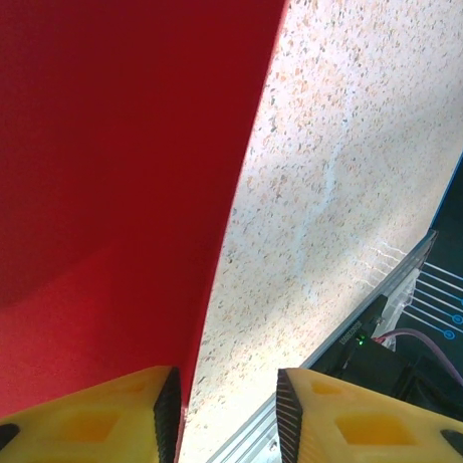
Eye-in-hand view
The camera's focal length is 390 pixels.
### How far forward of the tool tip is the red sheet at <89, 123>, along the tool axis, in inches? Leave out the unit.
1.0

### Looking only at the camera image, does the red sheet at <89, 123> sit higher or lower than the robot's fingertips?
higher

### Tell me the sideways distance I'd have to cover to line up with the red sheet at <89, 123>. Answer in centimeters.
3.3 left

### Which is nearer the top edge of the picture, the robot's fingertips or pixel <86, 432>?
the robot's fingertips

